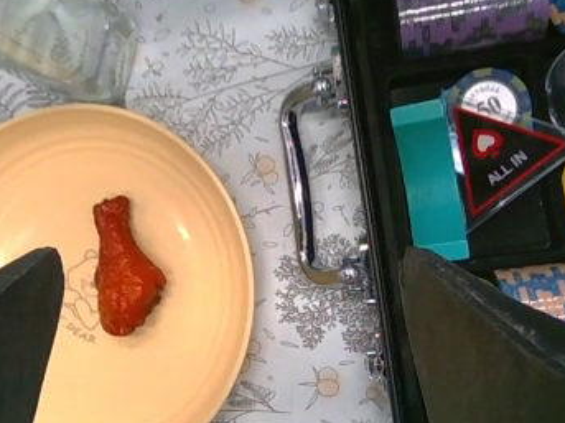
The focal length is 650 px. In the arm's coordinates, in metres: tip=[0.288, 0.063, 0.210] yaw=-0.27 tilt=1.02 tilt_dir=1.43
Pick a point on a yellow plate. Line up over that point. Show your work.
Yellow plate: pixel (127, 400)
Going straight down, the gripper lands at: (311, 269)
Gap right in the picture ≈ -0.100 m
Gap up in the picture ≈ -0.070 m
Picture right, in the arm's axes = (cos(yaw), sin(yaw)) = (cos(-0.27), sin(-0.27)) = (0.964, -0.267)
Picture up, in the arm's axes = (-sin(yaw), cos(yaw)) = (0.267, 0.964)
Move = gap right × picture right + gap up × picture up = -0.100 × (0.964, -0.267) + (-0.070) × (0.267, 0.964) = (-0.115, -0.041) m
Target = tip + move = (0.288, 0.063) + (-0.115, -0.041) = (0.173, 0.022) m
Distance to move = √((-0.115)² + (-0.041)²) = 0.122 m
Lined up already (within 0.02 m)? 0.122 ≥ 0.02, so no
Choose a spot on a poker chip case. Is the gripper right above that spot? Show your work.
Poker chip case: pixel (369, 76)
Going straight down, the gripper lands at: (311, 269)
Gap right in the picture ≈ 0.032 m
Gap up in the picture ≈ 0.090 m
Picture right, in the arm's axes = (cos(yaw), sin(yaw)) = (cos(-0.27), sin(-0.27)) = (0.964, -0.267)
Picture up, in the arm's axes = (-sin(yaw), cos(yaw)) = (0.267, 0.964)
Move = gap right × picture right + gap up × picture up = 0.032 × (0.964, -0.267) + 0.090 × (0.267, 0.964) = (0.055, 0.078) m
Target = tip + move = (0.288, 0.063) + (0.055, 0.078) = (0.343, 0.141) m
Distance to move = √(0.055² + 0.078²) = 0.095 m
Lined up (within 0.02 m)? 0.095 ≥ 0.02, so no
